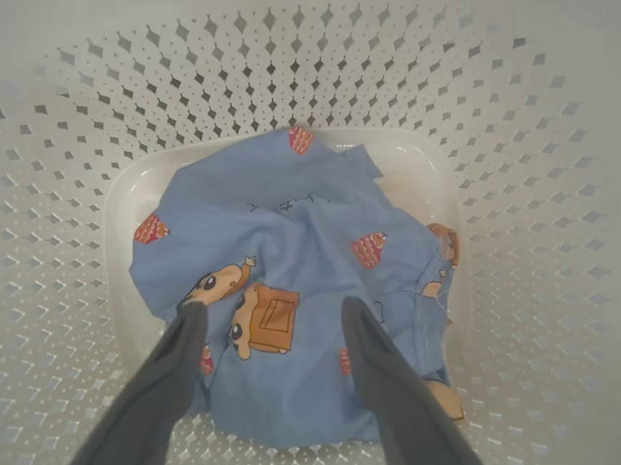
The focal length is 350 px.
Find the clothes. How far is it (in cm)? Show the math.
Location: (285, 234)
Opposite edges: (285, 130), (309, 445)
Size in pixels = √((309 - 285)² + (445 - 130)²) = 316 px
Actual size ≈ 18.3 cm
Depth = focal length × actual size / size in pixels = 350 × 18.3 / 316 = 20.3 cm
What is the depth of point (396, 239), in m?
0.194
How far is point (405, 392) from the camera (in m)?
0.068
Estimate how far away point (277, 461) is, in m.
0.179
